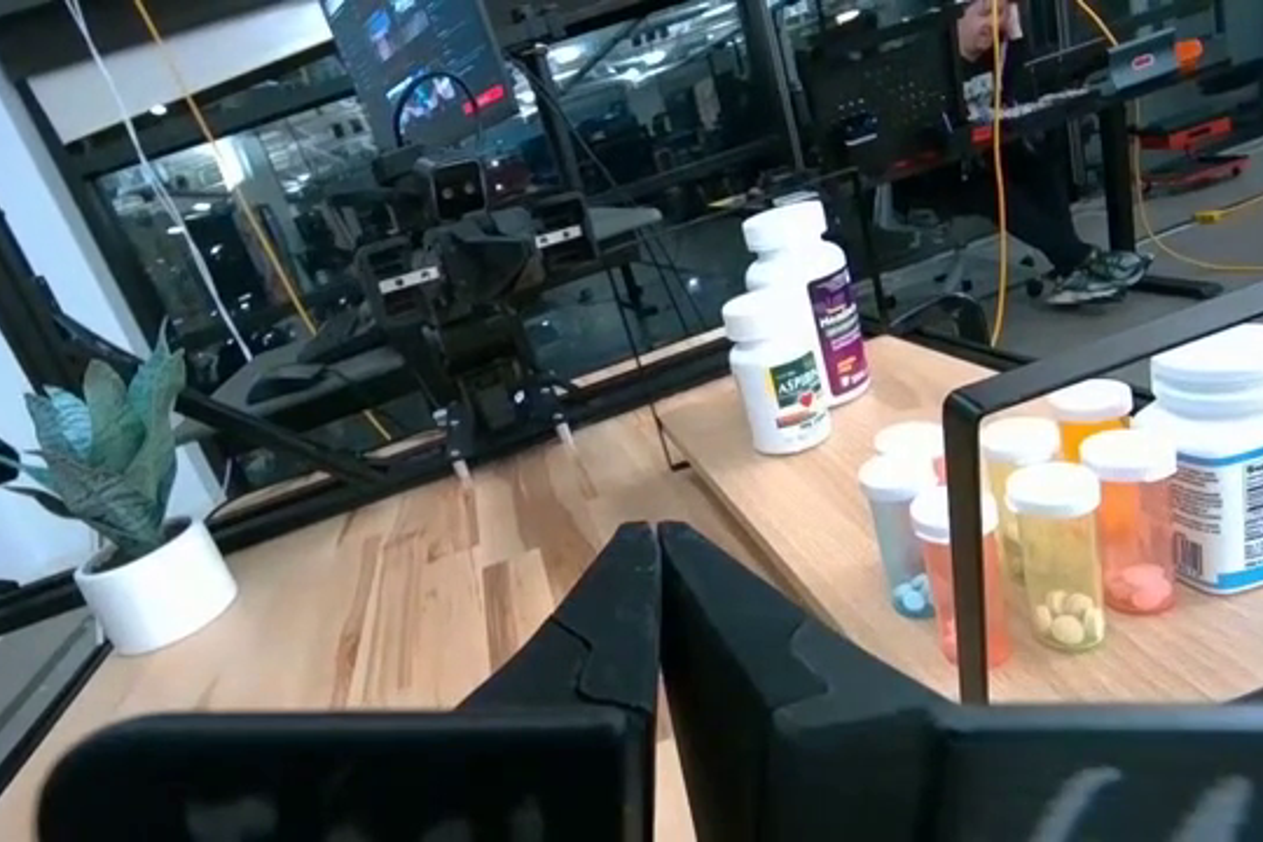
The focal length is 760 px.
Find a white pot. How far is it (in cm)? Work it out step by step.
Location: (160, 597)
Edge pixels: (143, 558), (183, 637)
Span in pixels = √((183 − 143)² + (637 − 558)²) = 89 px
Actual span ≈ 7.0 cm
Depth = focal length × actual span / span in pixels = 760 × 7.0 / 89 = 59.8 cm
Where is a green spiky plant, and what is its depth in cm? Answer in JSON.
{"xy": [106, 471], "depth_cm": 55.4}
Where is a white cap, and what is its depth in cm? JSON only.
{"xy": [1053, 489], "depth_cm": 24.4}
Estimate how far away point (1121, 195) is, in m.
2.825
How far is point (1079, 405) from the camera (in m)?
0.279
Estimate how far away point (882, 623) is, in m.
0.306
